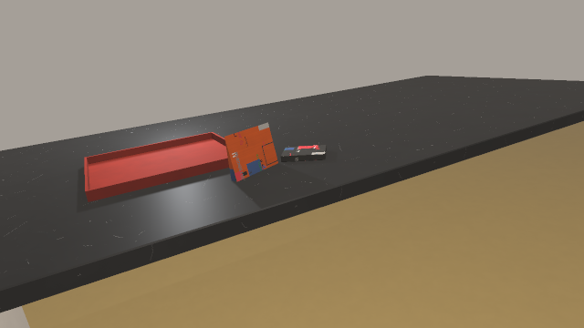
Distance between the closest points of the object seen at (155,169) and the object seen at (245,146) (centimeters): 4
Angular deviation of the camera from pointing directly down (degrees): 72
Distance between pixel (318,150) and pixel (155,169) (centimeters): 35
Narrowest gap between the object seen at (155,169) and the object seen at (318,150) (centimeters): 6
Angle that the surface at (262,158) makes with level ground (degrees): 80
